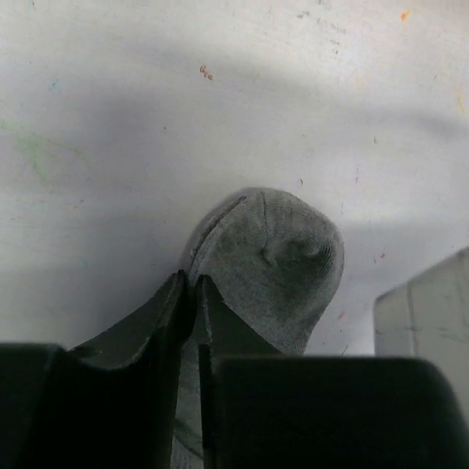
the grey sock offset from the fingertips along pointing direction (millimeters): 21
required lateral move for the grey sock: right
